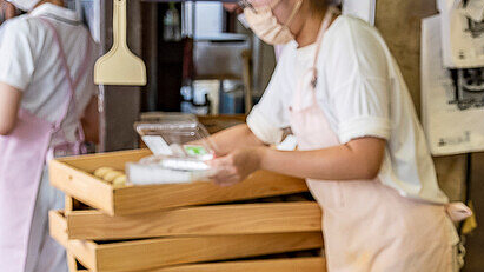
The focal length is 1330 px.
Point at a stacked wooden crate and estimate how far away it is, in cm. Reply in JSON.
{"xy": [181, 229], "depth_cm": 232.5}
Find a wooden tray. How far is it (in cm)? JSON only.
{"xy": [193, 221], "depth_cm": 232.1}
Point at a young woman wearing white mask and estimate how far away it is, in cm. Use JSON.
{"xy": [346, 148], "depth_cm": 214.6}
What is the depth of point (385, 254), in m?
2.242
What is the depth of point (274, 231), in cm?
236.0
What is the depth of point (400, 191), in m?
2.205
